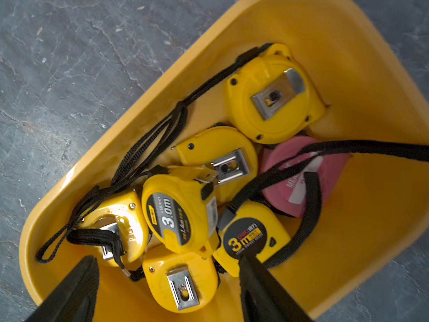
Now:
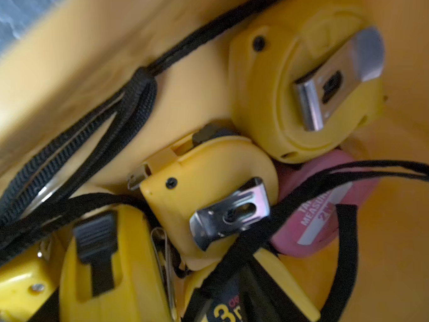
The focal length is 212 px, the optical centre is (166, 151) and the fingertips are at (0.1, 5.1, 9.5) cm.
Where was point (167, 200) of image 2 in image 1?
[189, 156]
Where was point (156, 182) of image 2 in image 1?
[183, 145]
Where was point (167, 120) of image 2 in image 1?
[195, 127]
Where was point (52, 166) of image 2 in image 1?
[140, 150]
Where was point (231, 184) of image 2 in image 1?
[224, 150]
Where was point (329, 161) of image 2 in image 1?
[292, 143]
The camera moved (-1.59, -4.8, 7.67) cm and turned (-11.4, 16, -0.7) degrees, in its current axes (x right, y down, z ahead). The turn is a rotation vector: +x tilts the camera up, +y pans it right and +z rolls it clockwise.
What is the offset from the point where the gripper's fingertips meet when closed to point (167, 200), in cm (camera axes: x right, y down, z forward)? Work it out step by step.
Same point in image 1: (189, 156)
Lens distortion: small
Corrected for the turn = (189, 156) rotated by (11.4, -16, 0.7) degrees = (129, 113)
Shift in y = 113 - 200 = -87 px
Pixels from centre = 113 - 151 = -38 px
Depth = (focal length × move down - pixels from centre × move ahead) / shift = (212 × (-4.8) - (-38) × 7.67) / (-87) = (-1017.6 - (-291.46)) / (-87) = -726.14 / (-87) = 8.3 cm
Right of the camera = (x - centre x) × depth / focal length = (167 - 166) × 8.3 / 212 = 0.0 cm
Down from the camera = (y - centre y) × depth / focal length = (200 - 151) × 8.3 / 212 = 1.9 cm
From the fingertips = (right, down, depth) - fingertips = (0.0, 1.9, 8.3) - (0.1, 5.1, 9.5) = (-0.1, -3.2, -1.2) cm
Is that point where the fingertips would close? no
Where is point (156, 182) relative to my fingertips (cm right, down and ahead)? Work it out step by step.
Same point in image 1: (183, 145)
Lens distortion: small
Corrected for the turn = (183, 145) rotated by (11.4, -16, 0.7) degrees = (123, 101)
Shift in y = 101 - 182 = -81 px
Pixels from centre = 101 - 151 = -50 px
Depth = (focal length × move down - pixels from centre × move ahead) / shift = (212 × (-4.8) - (-50) × 7.67) / (-81) = (-1017.6 - (-383.5)) / (-81) = -634.1 / (-81) = 7.8 cm
Right of the camera = (x - centre x) × depth / focal length = (156 - 166) × 7.8 / 212 = -0.4 cm
Down from the camera = (y - centre y) × depth / focal length = (182 - 151) × 7.8 / 212 = 1.1 cm
From the fingertips = (right, down, depth) - fingertips = (-0.4, 1.1, 7.8) - (0.1, 5.1, 9.5) = (-0.5, -4.0, -1.7) cm
Is that point where the fingertips would close? no
